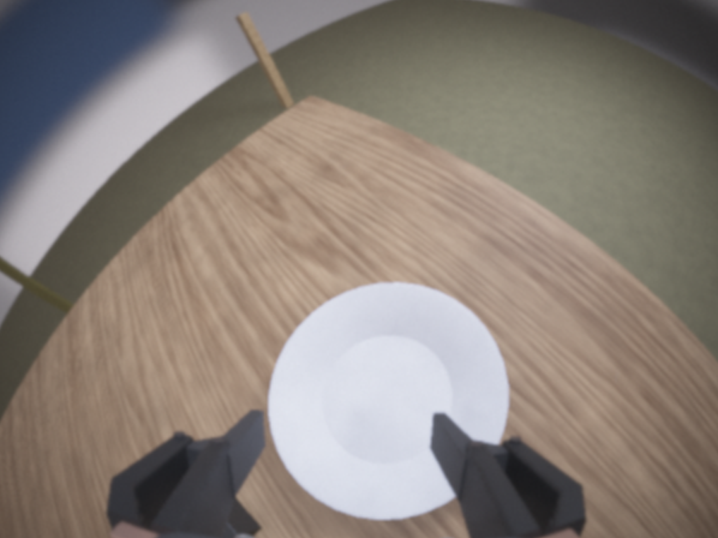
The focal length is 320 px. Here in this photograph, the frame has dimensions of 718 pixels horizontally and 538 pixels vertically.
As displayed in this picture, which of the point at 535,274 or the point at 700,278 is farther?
the point at 700,278

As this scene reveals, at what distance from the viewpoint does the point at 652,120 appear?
1454mm

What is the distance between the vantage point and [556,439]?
0.164 meters

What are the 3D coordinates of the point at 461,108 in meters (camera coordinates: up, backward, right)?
(1.056, -1.866, 0.676)

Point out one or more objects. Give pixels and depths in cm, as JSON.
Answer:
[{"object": "plate", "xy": [382, 396], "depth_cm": 20.9}]

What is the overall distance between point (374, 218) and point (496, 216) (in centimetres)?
11.2

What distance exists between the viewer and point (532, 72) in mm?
1974

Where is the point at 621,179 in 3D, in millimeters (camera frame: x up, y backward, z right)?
(514, -1292, 1414)

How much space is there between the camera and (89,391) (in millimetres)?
288

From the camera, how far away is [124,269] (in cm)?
38.6

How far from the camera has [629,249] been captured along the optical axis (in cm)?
110.0

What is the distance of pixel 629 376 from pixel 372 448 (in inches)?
7.71

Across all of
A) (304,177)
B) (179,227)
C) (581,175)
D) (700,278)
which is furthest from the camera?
(581,175)

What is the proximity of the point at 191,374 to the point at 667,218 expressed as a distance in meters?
1.975

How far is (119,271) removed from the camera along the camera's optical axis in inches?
15.30

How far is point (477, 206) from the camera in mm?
277

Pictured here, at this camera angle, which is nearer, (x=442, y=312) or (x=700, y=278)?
(x=442, y=312)

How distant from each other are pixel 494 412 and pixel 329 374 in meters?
0.120
